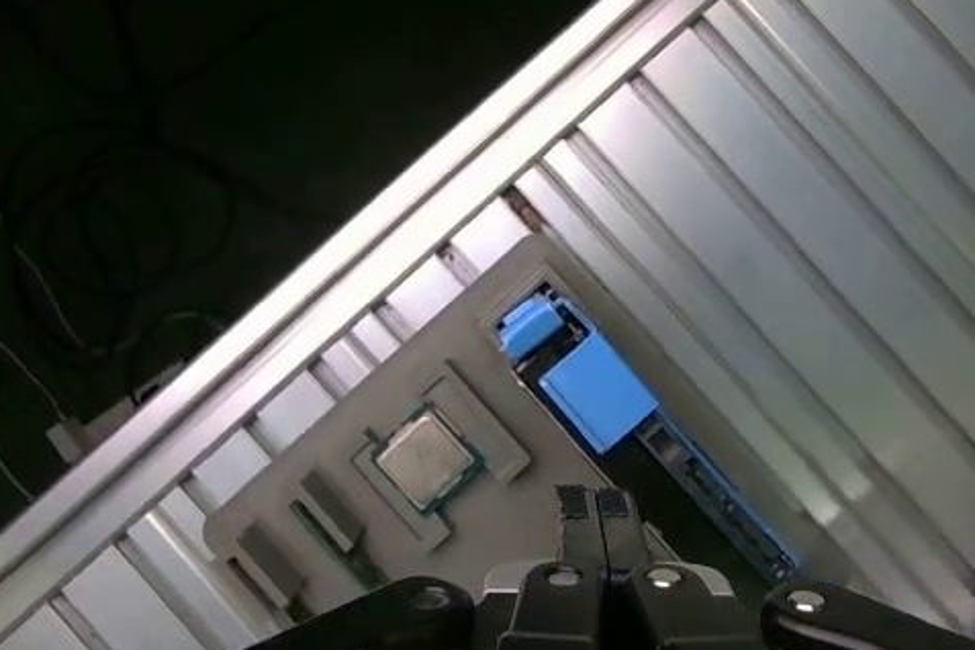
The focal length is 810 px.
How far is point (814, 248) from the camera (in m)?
0.378
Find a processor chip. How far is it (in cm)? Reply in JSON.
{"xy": [426, 460], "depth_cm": 35.3}
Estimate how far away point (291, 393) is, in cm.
37.3
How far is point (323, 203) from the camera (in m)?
1.204
